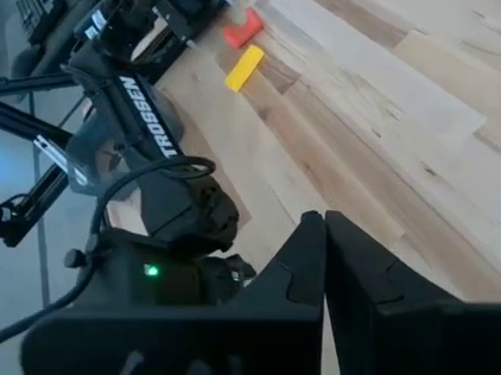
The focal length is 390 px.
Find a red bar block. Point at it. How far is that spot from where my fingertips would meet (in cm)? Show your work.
Where the fingertips would meet: pixel (321, 231), depth ≈ 10.9 cm
Red bar block: pixel (239, 35), depth ≈ 63.3 cm
Forward = object depth − fingertip depth = 63.3 − 10.9 = 52.4 cm
Right of the fingertips ≈ -8.5 cm
Down from the fingertips ≈ -23.4 cm
Total distance = √(forward² + right² + down²) = √(52.4² + (-8.5)² + (-23.4)²) = 58.0 cm
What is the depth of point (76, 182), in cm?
63.7
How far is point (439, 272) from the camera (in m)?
0.343
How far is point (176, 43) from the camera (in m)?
0.727
